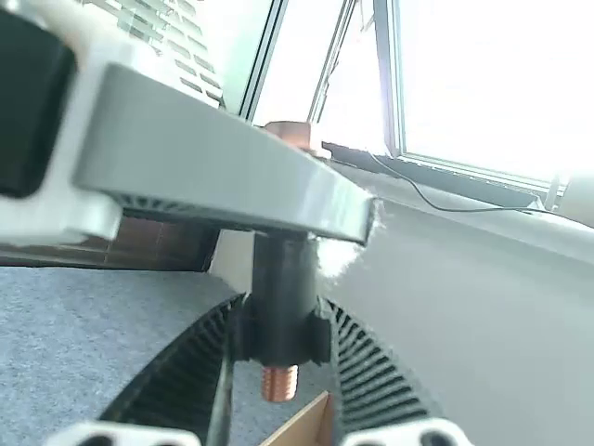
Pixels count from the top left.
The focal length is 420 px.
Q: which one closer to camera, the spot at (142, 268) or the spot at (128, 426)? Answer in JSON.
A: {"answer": "spot at (128, 426)"}
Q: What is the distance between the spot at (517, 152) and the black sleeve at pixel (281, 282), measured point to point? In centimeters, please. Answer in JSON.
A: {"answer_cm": 45.7}
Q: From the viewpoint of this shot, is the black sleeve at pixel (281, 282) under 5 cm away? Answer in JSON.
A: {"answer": false}
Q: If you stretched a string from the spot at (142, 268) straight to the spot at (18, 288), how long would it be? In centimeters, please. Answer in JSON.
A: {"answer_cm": 23.2}
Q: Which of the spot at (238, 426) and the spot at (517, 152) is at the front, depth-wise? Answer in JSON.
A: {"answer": "spot at (238, 426)"}
